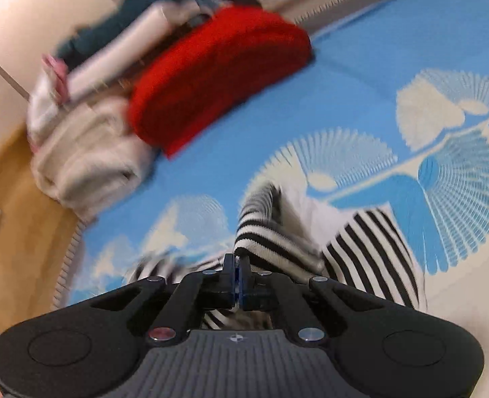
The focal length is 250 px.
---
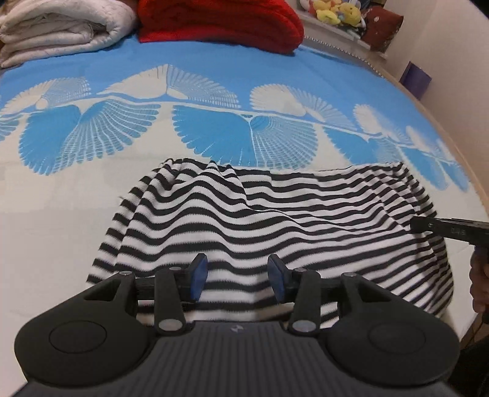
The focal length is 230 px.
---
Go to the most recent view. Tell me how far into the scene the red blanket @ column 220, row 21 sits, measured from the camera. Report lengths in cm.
The red blanket @ column 220, row 21 sits about 53.9 centimeters away.
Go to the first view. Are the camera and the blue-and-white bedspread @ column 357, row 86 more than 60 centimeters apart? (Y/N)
N
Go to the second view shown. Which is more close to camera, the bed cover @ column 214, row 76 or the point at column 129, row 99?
The point at column 129, row 99 is closer.
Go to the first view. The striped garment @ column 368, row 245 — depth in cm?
It's 25.6 centimeters away.
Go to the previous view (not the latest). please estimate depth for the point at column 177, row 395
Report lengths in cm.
Approximately 3.6 centimeters.
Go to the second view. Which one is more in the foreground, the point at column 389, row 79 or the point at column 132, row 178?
The point at column 132, row 178 is nearer.
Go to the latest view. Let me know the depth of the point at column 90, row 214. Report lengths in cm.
Maybe 21.7 centimeters.
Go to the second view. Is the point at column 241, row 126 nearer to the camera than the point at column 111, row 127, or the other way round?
Pretty sure it's the point at column 111, row 127.
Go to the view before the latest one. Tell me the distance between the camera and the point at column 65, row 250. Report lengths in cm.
Maybe 91.8 centimeters.
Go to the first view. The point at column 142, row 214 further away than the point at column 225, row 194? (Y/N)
Y
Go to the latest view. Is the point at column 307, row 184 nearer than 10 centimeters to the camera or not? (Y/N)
N
